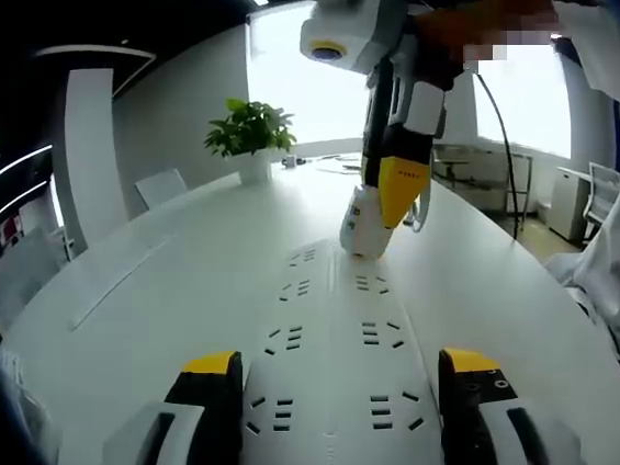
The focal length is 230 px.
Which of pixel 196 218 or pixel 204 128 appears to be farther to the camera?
pixel 204 128

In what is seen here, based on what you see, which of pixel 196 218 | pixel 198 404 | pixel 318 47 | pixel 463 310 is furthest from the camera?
pixel 196 218

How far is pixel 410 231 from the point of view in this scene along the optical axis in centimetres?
27.9

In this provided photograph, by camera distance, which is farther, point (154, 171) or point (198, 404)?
point (154, 171)

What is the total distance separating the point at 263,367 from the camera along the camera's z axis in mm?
100

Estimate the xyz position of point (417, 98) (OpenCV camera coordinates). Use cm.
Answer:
(6.0, -8.0, 10.9)

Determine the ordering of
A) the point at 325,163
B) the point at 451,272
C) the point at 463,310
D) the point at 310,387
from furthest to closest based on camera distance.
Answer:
the point at 325,163, the point at 451,272, the point at 463,310, the point at 310,387

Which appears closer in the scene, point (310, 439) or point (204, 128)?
point (310, 439)

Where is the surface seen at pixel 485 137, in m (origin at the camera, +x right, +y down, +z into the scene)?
(1.836, -1.070, 1.811)

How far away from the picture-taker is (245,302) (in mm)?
201

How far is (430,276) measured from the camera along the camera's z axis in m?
0.188

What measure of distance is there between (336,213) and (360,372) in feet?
1.032

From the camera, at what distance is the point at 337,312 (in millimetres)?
128

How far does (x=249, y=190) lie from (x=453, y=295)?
0.698 metres

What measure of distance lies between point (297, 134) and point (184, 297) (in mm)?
2286

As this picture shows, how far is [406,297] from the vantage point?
17.0cm

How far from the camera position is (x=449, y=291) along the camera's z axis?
16.4 cm

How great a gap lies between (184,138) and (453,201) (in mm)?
2738

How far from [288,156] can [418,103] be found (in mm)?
1271

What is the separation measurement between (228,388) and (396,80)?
19.4 cm

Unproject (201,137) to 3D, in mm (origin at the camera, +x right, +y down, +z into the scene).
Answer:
(-1224, -1055, 2229)

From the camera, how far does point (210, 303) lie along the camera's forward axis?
0.205 metres

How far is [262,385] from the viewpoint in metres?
0.090
